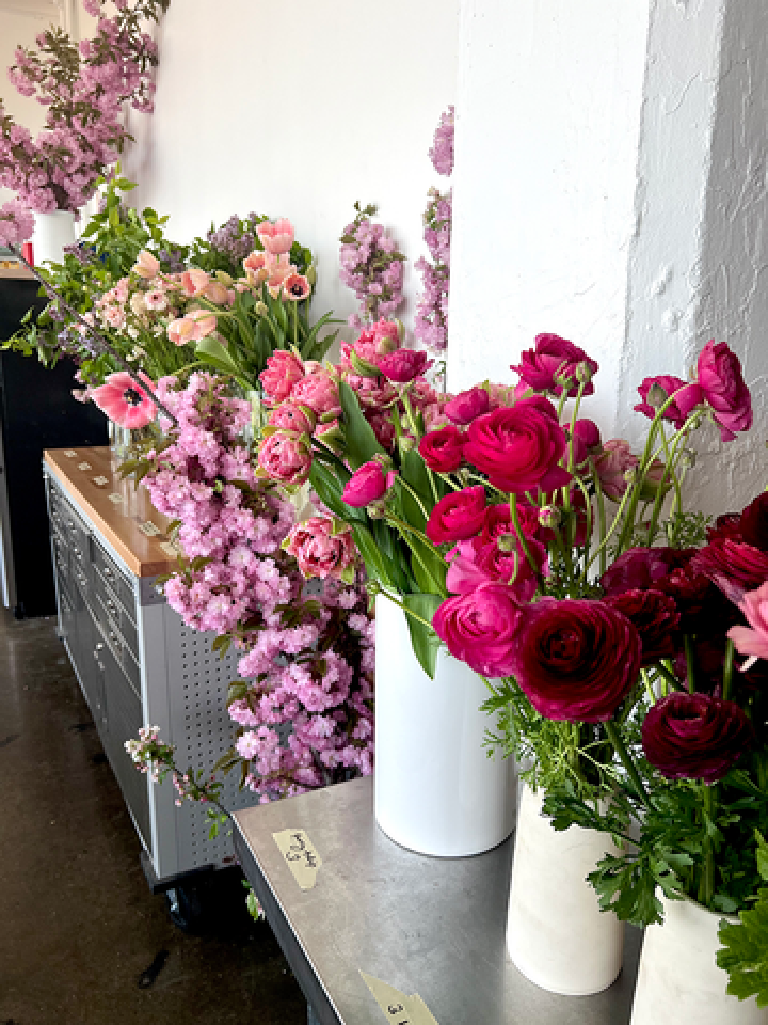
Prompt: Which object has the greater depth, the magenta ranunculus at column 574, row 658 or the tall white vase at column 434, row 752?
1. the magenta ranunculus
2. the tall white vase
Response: 2

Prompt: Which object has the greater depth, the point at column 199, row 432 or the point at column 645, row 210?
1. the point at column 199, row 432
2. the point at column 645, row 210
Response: 1

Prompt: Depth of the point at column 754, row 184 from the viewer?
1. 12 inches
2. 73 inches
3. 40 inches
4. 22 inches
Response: 3

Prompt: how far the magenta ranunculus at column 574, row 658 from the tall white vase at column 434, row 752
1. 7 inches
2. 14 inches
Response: 2

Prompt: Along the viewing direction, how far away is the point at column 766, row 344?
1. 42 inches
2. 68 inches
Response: 1

